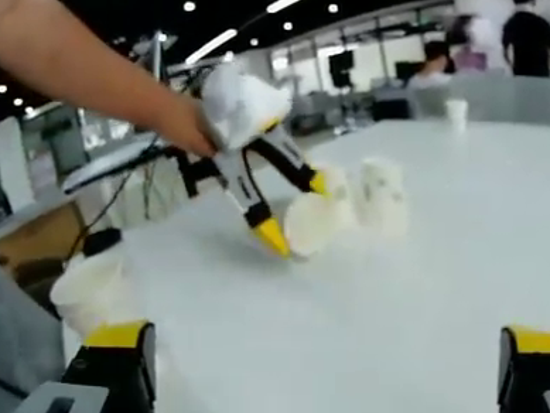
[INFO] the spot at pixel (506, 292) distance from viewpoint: 0.2 meters
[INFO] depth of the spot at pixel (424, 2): 4.1 meters
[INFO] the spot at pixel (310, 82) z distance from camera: 5.5 meters
